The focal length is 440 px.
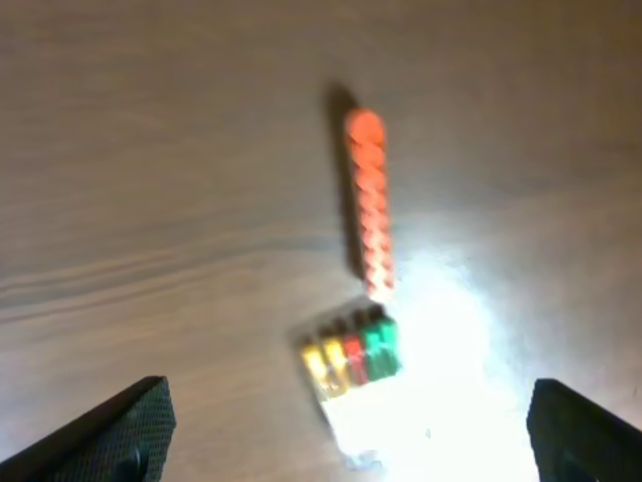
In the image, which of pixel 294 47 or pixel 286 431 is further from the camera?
pixel 286 431

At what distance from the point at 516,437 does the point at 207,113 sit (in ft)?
1.234

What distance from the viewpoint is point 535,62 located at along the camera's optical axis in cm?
27.3

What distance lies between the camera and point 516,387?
36.5cm

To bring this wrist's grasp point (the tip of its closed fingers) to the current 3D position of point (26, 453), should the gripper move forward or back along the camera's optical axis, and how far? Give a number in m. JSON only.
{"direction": "back", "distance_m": 0.030}

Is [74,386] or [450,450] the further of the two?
[450,450]

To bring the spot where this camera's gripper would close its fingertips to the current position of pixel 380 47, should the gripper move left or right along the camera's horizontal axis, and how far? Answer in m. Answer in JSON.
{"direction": "right", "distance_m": 0.030}

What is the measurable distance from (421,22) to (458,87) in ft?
0.150

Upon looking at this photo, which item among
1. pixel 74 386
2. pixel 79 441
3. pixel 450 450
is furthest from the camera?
pixel 450 450

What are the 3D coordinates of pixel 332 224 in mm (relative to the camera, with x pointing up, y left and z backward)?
(11, -8, -285)

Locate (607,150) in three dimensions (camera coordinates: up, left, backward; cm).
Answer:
(6.6, -21.1, -30.4)

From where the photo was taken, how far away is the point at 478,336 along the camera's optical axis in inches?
13.31

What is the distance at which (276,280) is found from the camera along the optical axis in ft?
0.953

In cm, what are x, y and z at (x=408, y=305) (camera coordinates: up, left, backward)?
(-4.8, -6.5, -31.6)

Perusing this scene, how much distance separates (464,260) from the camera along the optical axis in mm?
312

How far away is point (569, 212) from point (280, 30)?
242mm

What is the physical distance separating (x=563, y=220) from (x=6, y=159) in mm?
361

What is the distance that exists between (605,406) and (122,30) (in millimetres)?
489

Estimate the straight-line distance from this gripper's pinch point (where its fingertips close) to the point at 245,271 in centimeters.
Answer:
19.8

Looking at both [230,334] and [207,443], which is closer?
[230,334]

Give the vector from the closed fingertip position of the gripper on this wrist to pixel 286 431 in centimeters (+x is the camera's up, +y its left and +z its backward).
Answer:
(-11.2, 3.1, -24.0)

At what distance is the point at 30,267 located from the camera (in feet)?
0.852

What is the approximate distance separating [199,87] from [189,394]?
204mm

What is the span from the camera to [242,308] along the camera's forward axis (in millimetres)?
293

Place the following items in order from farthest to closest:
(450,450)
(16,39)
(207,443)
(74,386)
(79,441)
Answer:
(450,450), (207,443), (74,386), (16,39), (79,441)

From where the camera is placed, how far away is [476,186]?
0.967 feet

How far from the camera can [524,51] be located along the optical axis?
269 millimetres
